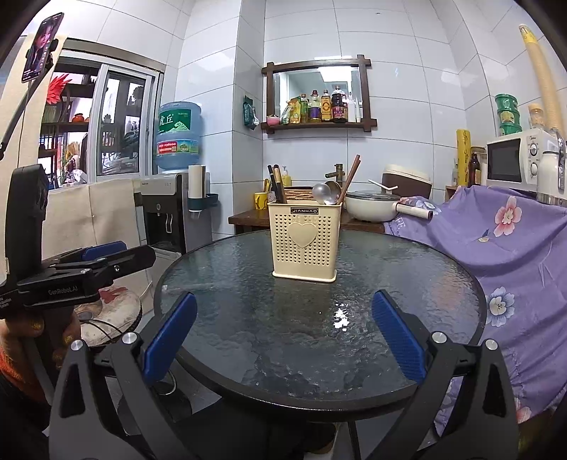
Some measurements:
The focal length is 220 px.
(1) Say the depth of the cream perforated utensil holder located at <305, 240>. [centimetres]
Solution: 42.5
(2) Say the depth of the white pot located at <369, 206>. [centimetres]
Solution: 93.4
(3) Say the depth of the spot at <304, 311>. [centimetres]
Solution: 33.9
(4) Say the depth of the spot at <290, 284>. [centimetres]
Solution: 43.4
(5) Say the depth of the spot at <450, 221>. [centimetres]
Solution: 76.3
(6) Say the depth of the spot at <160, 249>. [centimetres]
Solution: 110.8
